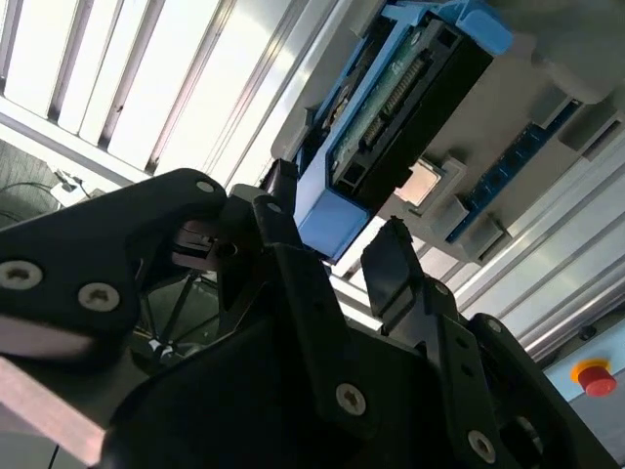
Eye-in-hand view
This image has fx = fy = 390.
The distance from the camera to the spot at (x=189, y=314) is 142.5 centimetres.
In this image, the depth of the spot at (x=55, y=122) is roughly 30.3 centimetres.
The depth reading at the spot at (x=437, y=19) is 13.2 centimetres.
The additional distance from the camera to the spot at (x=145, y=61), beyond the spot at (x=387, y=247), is 13.6 centimetres.
